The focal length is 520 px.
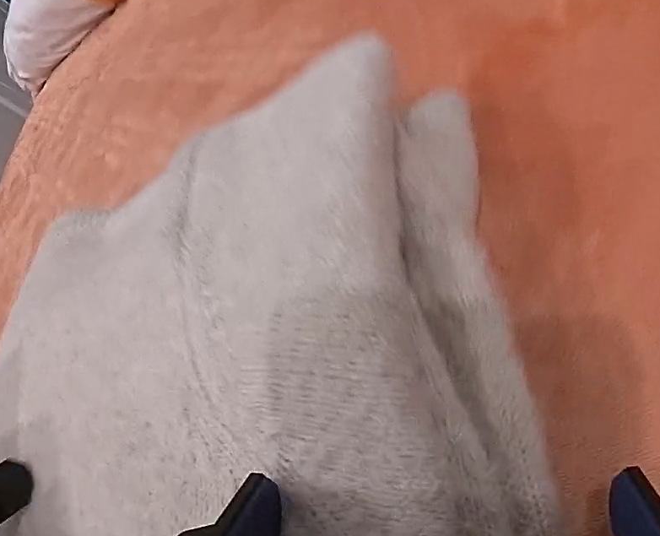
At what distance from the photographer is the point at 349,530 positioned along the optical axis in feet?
0.348

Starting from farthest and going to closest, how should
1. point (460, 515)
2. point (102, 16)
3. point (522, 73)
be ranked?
point (102, 16) > point (522, 73) > point (460, 515)

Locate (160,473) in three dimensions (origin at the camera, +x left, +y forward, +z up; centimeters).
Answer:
(6.1, 16.1, -6.7)

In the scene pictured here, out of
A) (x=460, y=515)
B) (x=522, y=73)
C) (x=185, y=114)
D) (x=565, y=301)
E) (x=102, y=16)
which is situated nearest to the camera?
(x=460, y=515)

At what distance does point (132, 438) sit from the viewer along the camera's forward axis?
0.177 meters

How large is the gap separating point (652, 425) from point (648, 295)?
0.123 feet

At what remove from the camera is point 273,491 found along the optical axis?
115 millimetres

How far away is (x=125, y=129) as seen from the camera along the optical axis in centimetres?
45.5

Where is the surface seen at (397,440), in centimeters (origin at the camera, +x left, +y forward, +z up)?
(-1.5, 11.1, -3.8)

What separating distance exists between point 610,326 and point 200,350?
0.125 m

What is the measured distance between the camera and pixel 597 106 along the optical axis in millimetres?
163

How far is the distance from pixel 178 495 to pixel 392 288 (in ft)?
0.318

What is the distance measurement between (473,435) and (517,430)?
0.012 metres

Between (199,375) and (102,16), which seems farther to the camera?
(102,16)

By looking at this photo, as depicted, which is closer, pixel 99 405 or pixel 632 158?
pixel 632 158

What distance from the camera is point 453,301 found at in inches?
5.49

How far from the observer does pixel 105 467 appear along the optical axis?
0.186m

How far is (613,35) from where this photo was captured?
17.3 cm

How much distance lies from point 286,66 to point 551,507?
0.933 ft

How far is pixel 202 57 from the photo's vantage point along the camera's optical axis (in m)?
0.410

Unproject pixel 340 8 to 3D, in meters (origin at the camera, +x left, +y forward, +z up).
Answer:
(0.001, 0.306, 0.166)

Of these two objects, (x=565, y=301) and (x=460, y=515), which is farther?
(x=565, y=301)

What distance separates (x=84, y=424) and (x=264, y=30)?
29.0 cm
